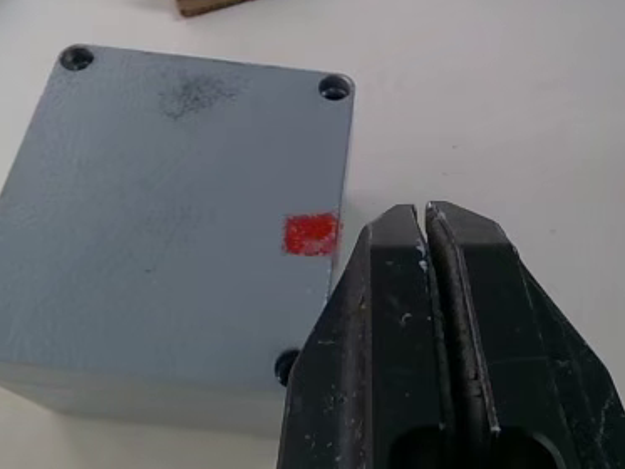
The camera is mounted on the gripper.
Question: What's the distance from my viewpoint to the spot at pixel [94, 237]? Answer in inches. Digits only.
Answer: 5.4

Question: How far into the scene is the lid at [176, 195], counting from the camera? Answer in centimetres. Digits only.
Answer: 14.0

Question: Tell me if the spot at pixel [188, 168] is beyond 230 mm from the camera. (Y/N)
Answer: N

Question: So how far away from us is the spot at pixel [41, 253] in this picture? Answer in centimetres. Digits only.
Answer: 13.4

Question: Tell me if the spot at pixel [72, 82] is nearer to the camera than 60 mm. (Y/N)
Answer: N

